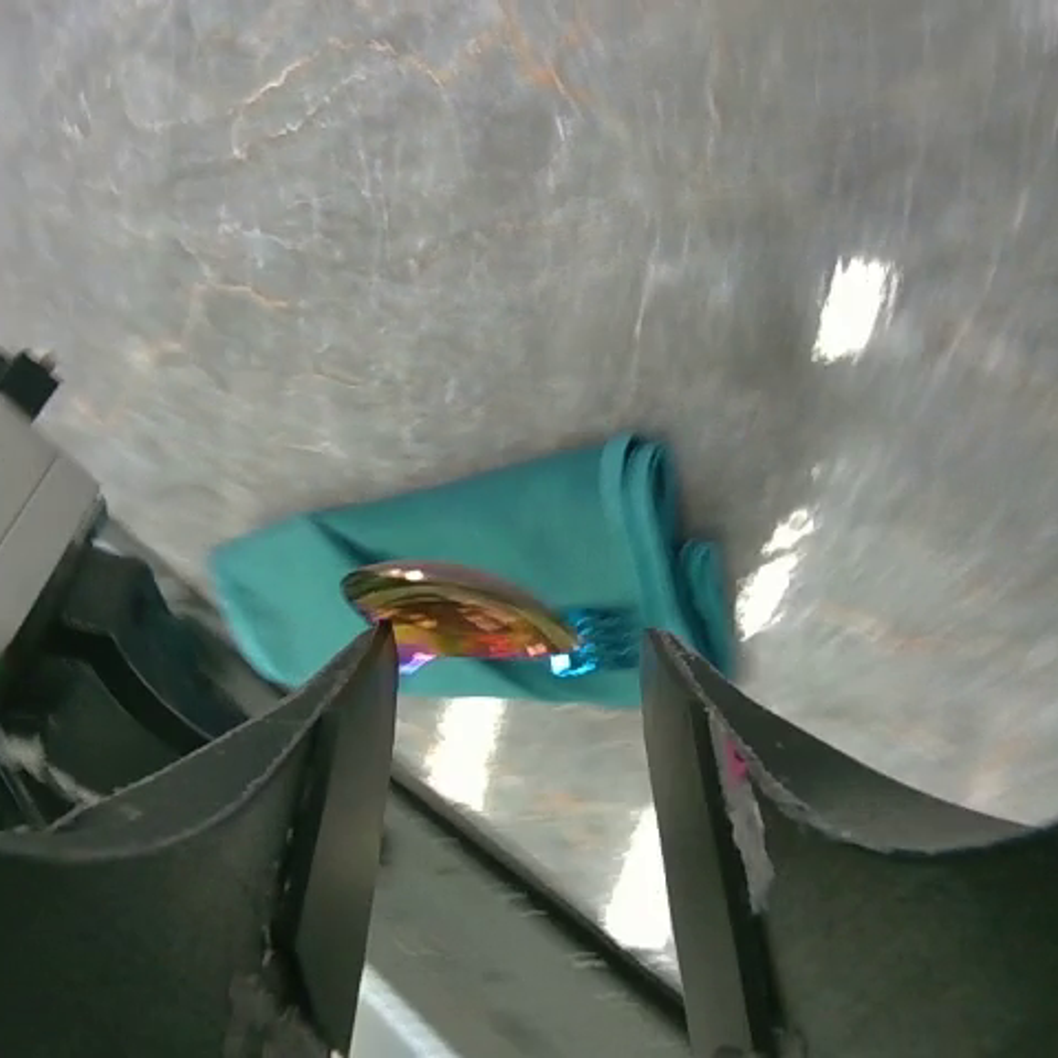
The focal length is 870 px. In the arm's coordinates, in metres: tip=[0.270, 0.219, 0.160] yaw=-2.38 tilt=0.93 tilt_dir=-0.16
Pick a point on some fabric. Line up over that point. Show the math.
Fabric: pixel (574, 527)
Going straight down, the gripper lands at: (518, 651)
Offset right in the image ≈ -0.081 m (measured in the arm's xy plane; from this camera angle, the point appears right of the landing spot)
Offset up in the image ≈ -0.003 m
Image right, in the arm's axes = (cos(yaw), sin(yaw)) = (cos(-2.38), sin(-2.38)) = (-0.724, -0.690)
Image up, in the arm's axes = (-sin(yaw), cos(yaw)) = (0.690, -0.724)
Move = offset right × image right + offset up × image up = -0.081 × (-0.724, -0.690) + (-0.003) × (0.690, -0.724) = (0.057, 0.058) m
Goal = tip + move = (0.270, 0.219) + (0.057, 0.058) = (0.327, 0.277) m
Distance to move = √(0.057² + 0.058²) = 0.081 m
Lined up to begin with (within 0.02 m)? 0.081 ≥ 0.02, so no
